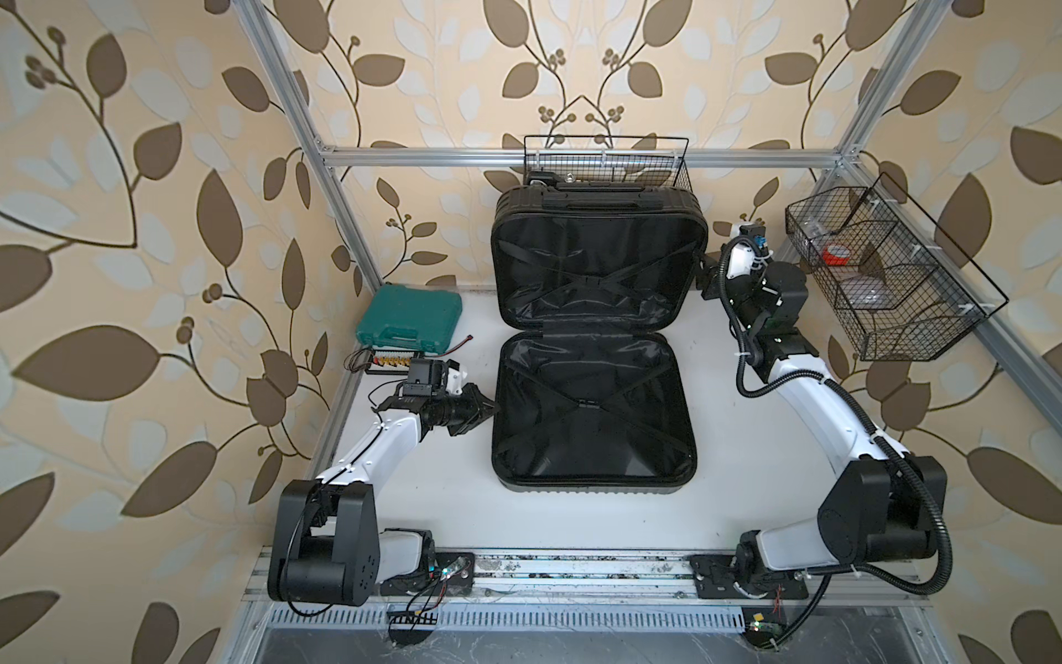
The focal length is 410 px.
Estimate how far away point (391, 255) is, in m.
1.202
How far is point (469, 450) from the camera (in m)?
0.815
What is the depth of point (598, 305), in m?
1.052
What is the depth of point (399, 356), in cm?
106.8
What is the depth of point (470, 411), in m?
0.776
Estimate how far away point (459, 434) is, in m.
0.803
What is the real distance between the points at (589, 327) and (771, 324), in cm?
47.4
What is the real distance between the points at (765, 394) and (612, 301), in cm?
52.2
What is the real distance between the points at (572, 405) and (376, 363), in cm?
52.9
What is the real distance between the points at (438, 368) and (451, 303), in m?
0.438
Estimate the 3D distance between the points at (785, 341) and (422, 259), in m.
0.964
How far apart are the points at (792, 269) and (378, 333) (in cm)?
94.0
